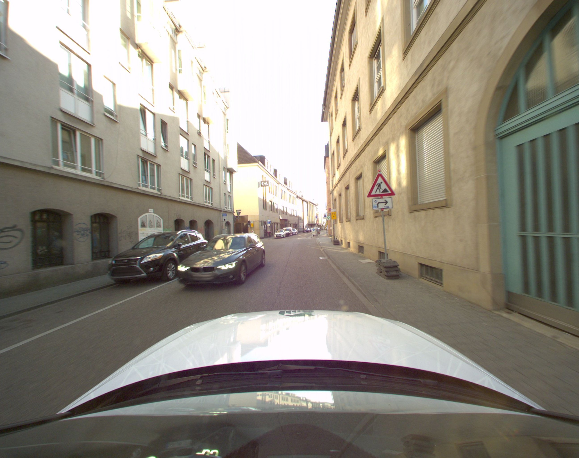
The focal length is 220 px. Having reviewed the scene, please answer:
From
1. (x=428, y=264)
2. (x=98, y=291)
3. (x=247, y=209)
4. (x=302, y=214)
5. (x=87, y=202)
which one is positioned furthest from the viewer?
(x=302, y=214)

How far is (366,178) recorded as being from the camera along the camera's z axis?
31.6 feet

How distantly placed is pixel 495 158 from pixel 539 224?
47.9 inches

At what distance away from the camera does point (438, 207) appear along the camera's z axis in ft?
15.5

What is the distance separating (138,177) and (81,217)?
345 cm

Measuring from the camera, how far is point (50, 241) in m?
6.93

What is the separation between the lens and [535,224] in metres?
3.00

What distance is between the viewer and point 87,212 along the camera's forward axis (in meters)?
7.74

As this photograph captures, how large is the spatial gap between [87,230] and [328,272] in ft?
28.7

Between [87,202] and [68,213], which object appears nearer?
[68,213]

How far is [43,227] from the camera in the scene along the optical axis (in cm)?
674

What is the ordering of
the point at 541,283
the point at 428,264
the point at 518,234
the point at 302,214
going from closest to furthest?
1. the point at 541,283
2. the point at 518,234
3. the point at 428,264
4. the point at 302,214

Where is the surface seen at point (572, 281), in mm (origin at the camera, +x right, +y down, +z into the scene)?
(3392, 645, 2631)

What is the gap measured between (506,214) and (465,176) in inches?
36.0

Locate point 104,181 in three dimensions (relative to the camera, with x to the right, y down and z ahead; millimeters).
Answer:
(-7263, -1747, 8334)

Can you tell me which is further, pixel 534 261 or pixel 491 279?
pixel 491 279

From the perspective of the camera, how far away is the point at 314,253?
43.8 feet

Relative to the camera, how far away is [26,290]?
597cm

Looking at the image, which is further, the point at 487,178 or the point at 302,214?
the point at 302,214

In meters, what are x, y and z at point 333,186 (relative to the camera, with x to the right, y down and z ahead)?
(3.62, -3.66, 19.54)

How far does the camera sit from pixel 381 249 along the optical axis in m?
8.16

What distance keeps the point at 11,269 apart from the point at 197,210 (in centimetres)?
1045

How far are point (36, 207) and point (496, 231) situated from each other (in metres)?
11.1
